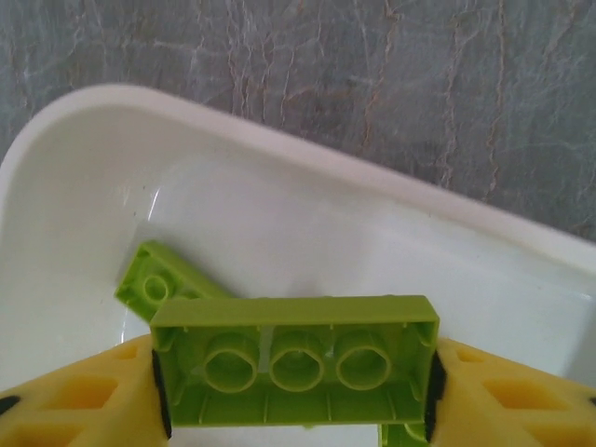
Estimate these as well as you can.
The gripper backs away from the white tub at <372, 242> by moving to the left.
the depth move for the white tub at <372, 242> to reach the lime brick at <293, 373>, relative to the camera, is closer
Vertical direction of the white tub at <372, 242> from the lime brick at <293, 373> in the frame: up
